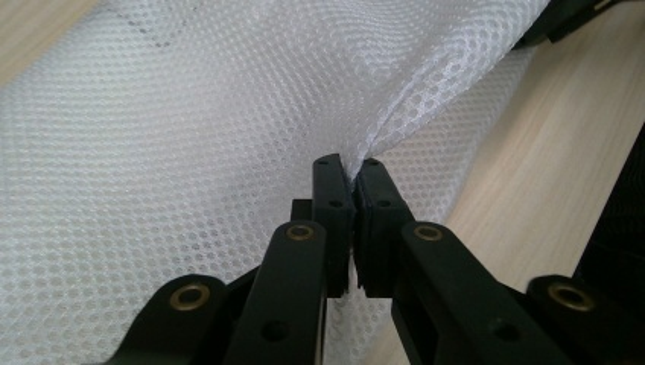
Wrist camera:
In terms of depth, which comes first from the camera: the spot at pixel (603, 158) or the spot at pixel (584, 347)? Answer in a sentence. I'd say the spot at pixel (584, 347).
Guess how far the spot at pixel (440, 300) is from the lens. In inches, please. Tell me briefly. About 2.2 inches from the camera.
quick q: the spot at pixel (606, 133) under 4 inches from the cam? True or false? False.
